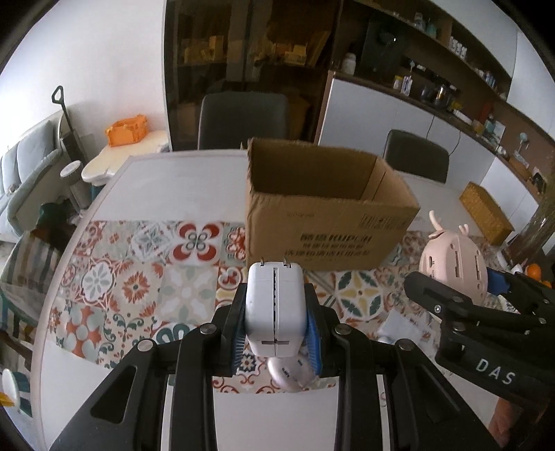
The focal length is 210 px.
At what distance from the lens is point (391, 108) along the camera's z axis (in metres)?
0.832

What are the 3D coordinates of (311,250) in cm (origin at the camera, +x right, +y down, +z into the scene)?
(4.9, 1.9, 28.4)

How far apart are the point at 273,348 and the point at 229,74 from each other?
1.178 meters

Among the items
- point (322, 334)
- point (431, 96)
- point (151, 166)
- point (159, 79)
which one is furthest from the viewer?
point (159, 79)

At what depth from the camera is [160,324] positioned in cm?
24.8

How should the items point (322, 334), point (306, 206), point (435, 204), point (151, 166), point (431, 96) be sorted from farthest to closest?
point (431, 96), point (435, 204), point (151, 166), point (306, 206), point (322, 334)

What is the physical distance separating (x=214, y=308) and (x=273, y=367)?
11.7 centimetres

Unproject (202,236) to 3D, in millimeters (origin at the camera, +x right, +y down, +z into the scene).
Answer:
(-128, 1, 360)

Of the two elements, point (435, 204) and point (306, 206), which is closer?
point (306, 206)

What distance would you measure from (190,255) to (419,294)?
320 mm

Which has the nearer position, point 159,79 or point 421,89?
point 421,89

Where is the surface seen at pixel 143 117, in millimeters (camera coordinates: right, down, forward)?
(-917, -820, 1101)

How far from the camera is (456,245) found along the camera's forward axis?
0.111m

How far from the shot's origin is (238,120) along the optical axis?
2.539 ft

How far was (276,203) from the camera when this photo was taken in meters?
0.216

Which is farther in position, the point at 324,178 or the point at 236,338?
the point at 324,178

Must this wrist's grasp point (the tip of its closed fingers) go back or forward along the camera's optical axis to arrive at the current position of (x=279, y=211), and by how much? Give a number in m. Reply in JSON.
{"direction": "forward", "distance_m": 0.095}

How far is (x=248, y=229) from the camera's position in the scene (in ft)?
0.815

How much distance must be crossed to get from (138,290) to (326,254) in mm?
292

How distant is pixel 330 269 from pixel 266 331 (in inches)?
10.03

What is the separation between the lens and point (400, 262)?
1.203ft

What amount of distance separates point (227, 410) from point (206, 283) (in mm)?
185

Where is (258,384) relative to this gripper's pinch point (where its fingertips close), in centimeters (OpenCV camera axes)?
(-2.0, 14.8, 8.6)

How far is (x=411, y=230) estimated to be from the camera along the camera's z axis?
1.426 ft

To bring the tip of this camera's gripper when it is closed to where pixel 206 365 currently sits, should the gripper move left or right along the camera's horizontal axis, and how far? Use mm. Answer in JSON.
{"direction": "left", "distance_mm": 24}

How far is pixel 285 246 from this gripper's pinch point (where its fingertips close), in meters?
0.145

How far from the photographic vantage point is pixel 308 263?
0.309m
